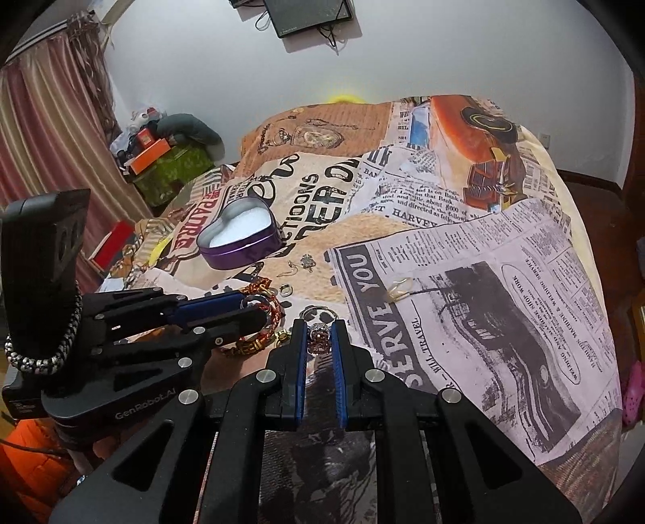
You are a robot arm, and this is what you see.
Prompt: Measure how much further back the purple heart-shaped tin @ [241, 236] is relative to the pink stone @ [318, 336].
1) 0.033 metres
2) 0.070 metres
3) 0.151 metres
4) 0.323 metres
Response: 3

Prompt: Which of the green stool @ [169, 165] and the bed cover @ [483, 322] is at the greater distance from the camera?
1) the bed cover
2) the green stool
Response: 2

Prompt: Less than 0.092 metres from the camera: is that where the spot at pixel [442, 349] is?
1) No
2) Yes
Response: 1

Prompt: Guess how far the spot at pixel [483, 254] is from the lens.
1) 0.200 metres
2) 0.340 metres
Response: 1

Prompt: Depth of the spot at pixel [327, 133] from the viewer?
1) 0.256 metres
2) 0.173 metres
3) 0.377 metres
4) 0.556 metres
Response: 4

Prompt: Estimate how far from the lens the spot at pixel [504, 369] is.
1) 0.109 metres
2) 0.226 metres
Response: 1

